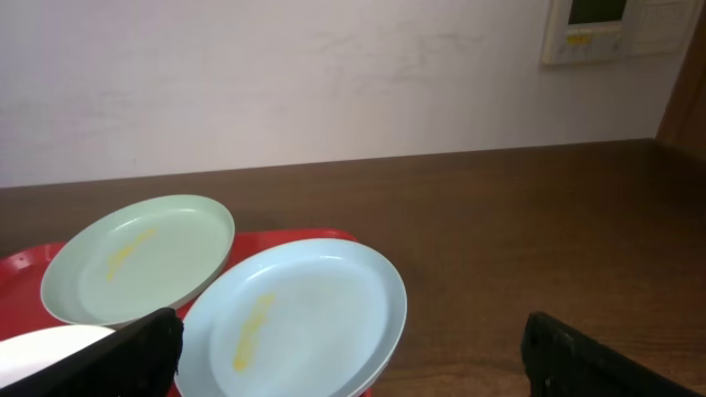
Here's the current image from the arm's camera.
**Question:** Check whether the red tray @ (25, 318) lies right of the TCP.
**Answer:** Nope

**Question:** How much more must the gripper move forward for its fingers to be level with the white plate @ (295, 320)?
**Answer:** 16.4 centimeters more.

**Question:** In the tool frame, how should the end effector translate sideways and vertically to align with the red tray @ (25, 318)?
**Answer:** The in-plane displacement from the gripper axis to the red tray @ (25, 318) amounts to 31.3 centimeters to the left and 17.7 centimeters down.

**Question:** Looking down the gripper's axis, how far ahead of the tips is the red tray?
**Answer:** The red tray: 18.8 centimeters.

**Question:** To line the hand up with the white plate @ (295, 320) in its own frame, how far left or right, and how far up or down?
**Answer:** The gripper should go 4.8 centimeters to the left and 15.3 centimeters down.

